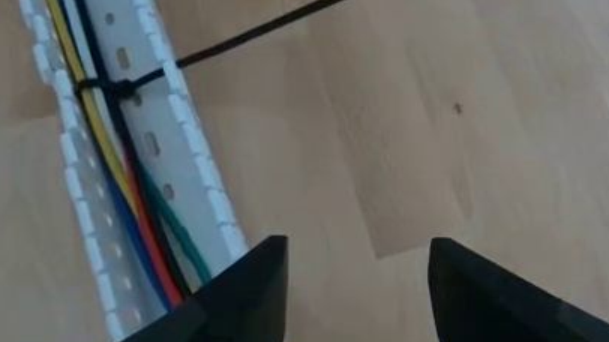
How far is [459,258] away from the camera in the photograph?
0.090m

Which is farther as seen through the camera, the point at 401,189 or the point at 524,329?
the point at 401,189

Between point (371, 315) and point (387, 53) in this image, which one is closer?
point (371, 315)

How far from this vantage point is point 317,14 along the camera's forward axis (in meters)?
0.261

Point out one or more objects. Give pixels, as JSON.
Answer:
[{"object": "cables", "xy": [98, 128]}]

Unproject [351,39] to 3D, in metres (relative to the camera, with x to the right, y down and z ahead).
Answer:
(0.025, -0.069, 0.255)

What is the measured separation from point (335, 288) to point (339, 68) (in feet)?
0.363

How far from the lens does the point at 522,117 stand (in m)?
0.237

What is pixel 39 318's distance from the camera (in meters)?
0.212

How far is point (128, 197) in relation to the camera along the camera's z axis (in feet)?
0.718

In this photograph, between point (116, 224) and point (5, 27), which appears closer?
point (116, 224)

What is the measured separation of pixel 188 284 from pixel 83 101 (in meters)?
0.098

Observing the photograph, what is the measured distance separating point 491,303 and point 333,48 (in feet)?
0.654

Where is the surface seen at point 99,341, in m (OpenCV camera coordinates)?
(-0.087, 0.073, 0.208)

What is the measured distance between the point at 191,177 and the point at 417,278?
4.45 inches

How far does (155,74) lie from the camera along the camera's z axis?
241mm

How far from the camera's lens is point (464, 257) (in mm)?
91

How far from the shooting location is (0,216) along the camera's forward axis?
227 mm
